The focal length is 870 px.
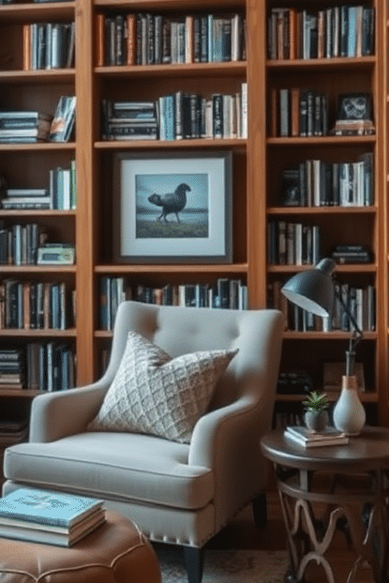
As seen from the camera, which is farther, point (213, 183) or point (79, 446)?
point (213, 183)

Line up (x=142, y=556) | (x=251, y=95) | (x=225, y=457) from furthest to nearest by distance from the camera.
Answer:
(x=251, y=95) > (x=225, y=457) > (x=142, y=556)

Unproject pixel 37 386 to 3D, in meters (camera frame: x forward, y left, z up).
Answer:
(4.13, 0.75, -0.45)

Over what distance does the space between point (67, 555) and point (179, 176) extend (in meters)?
2.21

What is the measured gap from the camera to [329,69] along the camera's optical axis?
13.3ft

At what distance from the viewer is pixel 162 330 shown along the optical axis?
3.69 meters

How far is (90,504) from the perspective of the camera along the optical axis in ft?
7.84

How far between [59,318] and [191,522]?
1.47m

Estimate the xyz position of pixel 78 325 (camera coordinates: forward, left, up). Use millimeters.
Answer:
(4011, 540, -155)

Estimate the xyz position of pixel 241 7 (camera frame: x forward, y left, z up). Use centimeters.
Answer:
(400, -22, 133)

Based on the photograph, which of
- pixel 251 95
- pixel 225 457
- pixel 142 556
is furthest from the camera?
pixel 251 95

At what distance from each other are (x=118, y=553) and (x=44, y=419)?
112 cm

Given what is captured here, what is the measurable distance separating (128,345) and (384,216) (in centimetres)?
125

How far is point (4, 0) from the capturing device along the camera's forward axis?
404 cm

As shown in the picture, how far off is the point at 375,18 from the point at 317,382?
5.53 feet

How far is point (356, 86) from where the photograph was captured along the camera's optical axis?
13.3 feet

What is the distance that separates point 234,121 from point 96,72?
0.68 meters

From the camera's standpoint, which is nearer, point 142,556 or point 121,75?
point 142,556

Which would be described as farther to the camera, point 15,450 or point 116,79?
point 116,79

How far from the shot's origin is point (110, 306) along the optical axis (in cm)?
407

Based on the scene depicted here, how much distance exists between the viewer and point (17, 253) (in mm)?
4144

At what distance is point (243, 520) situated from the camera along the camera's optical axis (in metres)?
3.70

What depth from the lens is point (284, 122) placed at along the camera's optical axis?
12.9 feet
